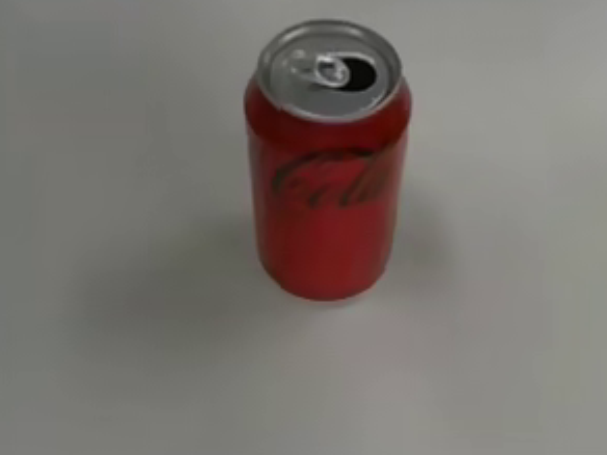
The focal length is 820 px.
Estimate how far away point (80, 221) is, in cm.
40.4
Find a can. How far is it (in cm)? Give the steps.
Location: (327, 123)
Edge pixels: (250, 161), (402, 161)
Size in pixels = 402 - 250 = 152 px
Real size ≈ 6.0 cm
Distance = focal length · real size / size in pixels = 820 · 6.0 / 152 = 32.4 cm
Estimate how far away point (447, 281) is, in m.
0.405
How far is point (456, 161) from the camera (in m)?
0.451
